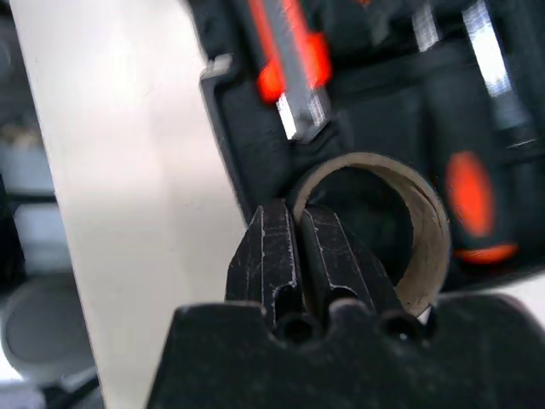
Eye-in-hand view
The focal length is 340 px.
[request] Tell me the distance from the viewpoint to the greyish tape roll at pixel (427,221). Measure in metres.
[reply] The camera is 0.12m from the greyish tape roll at pixel (427,221).
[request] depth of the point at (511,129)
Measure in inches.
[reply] 5in, roughly.
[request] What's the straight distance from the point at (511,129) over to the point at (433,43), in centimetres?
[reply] About 4cm apart.
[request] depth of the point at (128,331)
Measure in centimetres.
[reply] Estimated at 14cm.
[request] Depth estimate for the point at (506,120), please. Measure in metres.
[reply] Somewhere near 0.13m.
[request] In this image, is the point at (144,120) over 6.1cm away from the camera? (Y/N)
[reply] Y
